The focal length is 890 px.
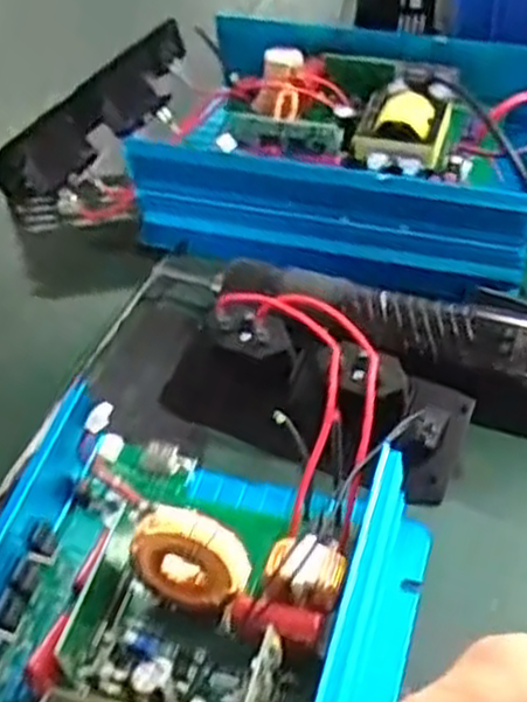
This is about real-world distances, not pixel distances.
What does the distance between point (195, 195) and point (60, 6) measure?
51.3cm

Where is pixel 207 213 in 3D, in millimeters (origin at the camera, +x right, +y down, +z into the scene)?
(-30, -74, 492)

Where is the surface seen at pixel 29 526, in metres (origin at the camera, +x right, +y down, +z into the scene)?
(-0.090, 0.068, 0.346)

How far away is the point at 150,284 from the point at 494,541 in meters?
0.223

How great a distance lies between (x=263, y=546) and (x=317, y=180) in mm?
190

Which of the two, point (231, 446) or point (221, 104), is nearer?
point (231, 446)

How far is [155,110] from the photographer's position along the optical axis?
52.6 cm

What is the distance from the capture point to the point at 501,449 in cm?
40.0

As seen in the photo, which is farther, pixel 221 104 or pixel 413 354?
pixel 221 104

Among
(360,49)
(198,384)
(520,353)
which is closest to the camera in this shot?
(520,353)

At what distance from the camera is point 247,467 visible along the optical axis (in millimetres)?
407

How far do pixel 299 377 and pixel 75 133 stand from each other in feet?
0.698

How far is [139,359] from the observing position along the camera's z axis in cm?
45.2

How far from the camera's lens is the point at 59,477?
0.368 m

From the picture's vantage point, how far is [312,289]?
427 millimetres

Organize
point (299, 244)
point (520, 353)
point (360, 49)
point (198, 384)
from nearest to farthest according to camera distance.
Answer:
1. point (520, 353)
2. point (198, 384)
3. point (299, 244)
4. point (360, 49)

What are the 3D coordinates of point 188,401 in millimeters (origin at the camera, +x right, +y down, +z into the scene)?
(-36, 25, 433)

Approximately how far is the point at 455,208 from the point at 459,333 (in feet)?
0.233

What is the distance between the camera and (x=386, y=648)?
0.348 meters

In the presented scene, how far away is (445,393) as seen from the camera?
1.324ft

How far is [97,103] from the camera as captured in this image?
1.712 feet

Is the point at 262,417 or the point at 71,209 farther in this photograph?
the point at 71,209

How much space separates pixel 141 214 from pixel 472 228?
0.605 feet
